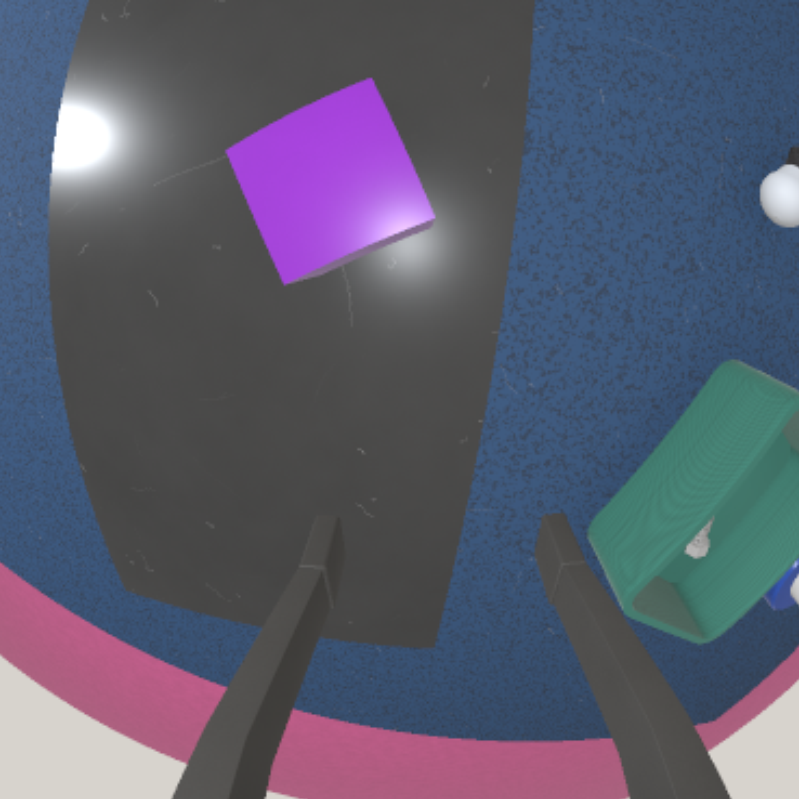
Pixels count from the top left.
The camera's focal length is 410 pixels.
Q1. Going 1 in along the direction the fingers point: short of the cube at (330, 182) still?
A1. no

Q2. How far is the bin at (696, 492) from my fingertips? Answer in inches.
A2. about 5.0 in

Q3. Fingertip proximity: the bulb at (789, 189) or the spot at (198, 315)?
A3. the spot at (198, 315)

